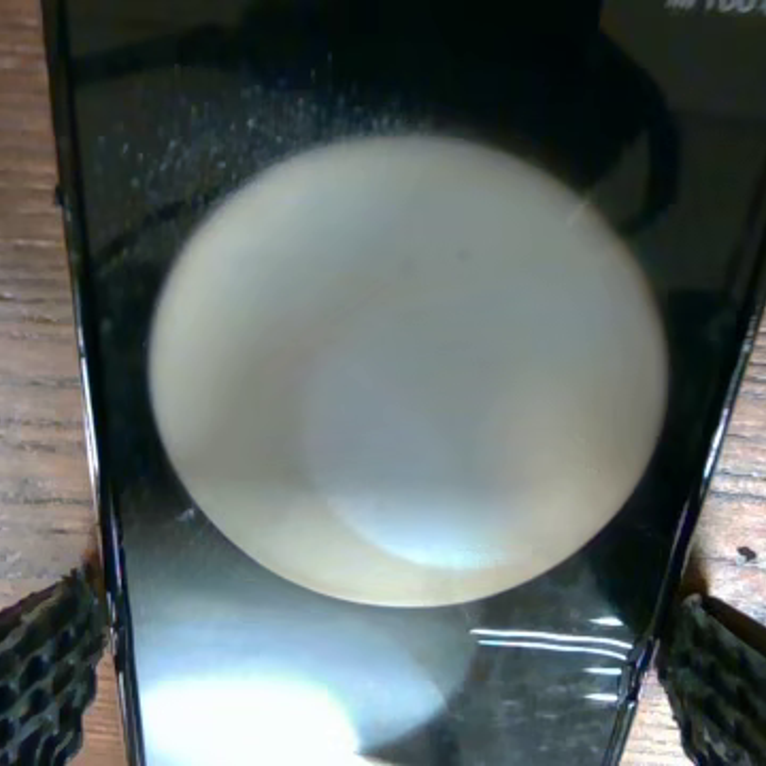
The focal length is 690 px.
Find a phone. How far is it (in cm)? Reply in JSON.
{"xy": [654, 96], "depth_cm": 6.7}
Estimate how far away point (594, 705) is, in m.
0.10
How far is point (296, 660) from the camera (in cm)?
9.8
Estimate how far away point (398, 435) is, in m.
0.08
